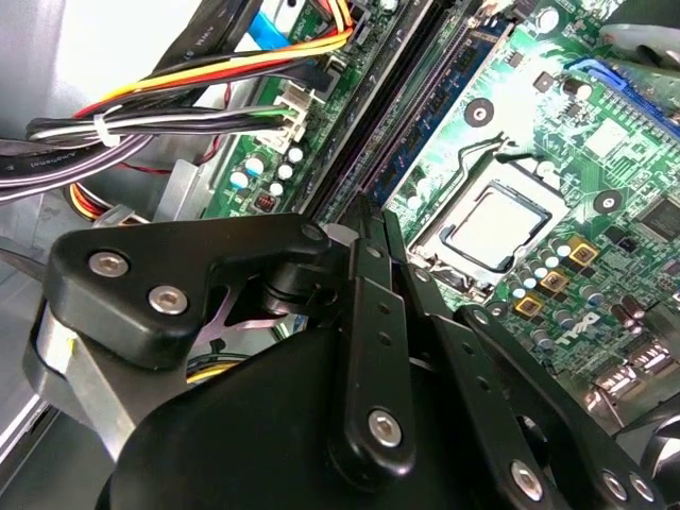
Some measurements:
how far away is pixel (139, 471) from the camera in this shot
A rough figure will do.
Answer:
Roughly 5 cm.
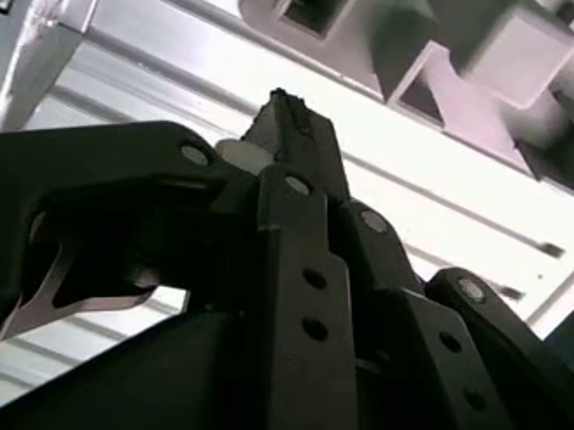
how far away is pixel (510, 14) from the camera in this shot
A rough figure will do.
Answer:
Roughly 21 cm.
